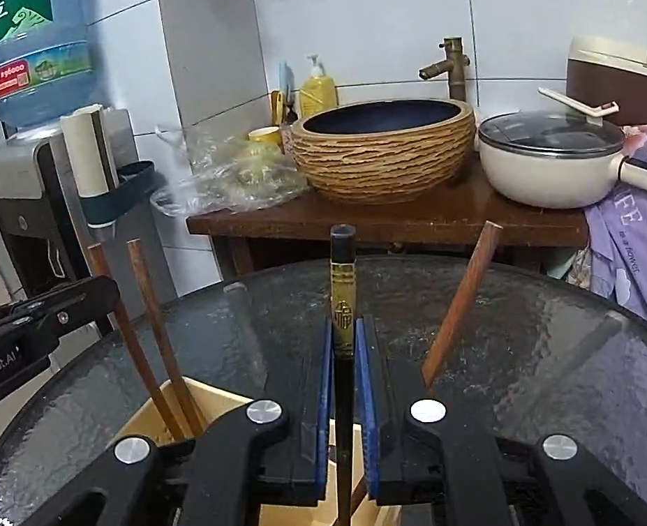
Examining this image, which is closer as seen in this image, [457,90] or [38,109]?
[38,109]

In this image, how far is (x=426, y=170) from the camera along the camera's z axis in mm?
744

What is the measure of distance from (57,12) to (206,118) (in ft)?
1.450

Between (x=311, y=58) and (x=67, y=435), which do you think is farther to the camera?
(x=311, y=58)

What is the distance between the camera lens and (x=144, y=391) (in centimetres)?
45.2

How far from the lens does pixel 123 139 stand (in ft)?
2.942

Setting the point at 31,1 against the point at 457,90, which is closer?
the point at 31,1

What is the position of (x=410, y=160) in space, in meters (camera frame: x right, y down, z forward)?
(0.151, -0.177, 0.724)

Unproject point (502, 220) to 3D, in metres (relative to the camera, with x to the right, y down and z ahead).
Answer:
(0.301, -0.068, 0.679)

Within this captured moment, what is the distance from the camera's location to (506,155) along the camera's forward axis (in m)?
0.650

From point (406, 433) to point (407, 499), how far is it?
14mm

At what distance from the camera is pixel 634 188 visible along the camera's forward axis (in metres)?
0.571

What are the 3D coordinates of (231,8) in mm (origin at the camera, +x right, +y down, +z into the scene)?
(-248, -654, 959)

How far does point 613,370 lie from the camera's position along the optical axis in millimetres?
360

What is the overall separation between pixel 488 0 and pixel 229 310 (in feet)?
3.012

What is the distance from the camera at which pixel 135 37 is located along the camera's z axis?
0.786m

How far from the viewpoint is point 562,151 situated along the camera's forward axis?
0.587m

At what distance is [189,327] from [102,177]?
0.406 meters

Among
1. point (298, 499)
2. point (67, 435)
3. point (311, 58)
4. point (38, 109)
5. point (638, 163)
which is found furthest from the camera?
point (311, 58)

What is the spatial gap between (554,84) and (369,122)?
49.0 cm

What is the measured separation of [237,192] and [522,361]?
685 mm

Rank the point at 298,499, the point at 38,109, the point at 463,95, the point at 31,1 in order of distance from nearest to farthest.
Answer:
the point at 298,499
the point at 31,1
the point at 38,109
the point at 463,95

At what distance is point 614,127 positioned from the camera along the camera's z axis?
62.6 cm
